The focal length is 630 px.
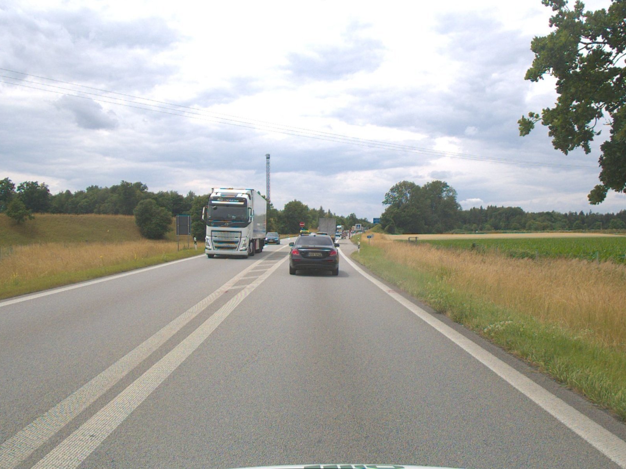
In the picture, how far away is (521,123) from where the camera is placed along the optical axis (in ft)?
32.2

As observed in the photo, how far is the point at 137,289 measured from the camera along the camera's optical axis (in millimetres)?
16231

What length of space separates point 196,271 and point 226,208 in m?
15.6

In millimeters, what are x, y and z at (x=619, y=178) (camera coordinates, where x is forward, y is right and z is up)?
(9024, 4403, 776)

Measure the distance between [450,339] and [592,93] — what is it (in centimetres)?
376

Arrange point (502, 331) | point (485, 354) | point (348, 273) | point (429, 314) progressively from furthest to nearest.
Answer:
point (348, 273) → point (429, 314) → point (502, 331) → point (485, 354)

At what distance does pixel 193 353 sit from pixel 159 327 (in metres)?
2.28

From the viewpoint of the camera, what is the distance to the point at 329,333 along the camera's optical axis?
942cm

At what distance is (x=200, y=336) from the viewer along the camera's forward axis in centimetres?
916

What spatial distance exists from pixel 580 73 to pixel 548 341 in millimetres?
3688

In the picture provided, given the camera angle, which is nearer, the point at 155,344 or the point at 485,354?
the point at 485,354

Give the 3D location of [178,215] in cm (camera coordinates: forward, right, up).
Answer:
(5412, -1145, 155)

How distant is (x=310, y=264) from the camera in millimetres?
21914

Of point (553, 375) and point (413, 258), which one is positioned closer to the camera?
point (553, 375)

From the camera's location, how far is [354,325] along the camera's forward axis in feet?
33.6

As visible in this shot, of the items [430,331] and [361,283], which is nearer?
[430,331]

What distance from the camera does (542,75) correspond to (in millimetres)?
9356

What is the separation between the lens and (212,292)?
613 inches

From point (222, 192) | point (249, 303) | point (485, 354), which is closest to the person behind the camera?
point (485, 354)

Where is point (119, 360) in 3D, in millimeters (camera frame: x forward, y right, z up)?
(7434, -2263, -1403)

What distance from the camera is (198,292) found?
15.8m

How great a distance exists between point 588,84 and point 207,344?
642 cm

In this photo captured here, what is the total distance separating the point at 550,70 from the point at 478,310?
163 inches
